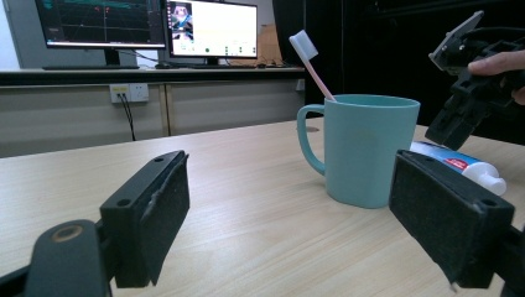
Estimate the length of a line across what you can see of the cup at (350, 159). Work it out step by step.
Actual size ≈ 12.2 cm
Edge pixels: (345, 202), (360, 94)
Size in the image = sqrt((360 - 345)^2 + (202 - 94)^2) = 109 px
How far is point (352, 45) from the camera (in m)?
1.370
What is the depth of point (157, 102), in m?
1.388
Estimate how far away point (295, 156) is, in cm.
40.6
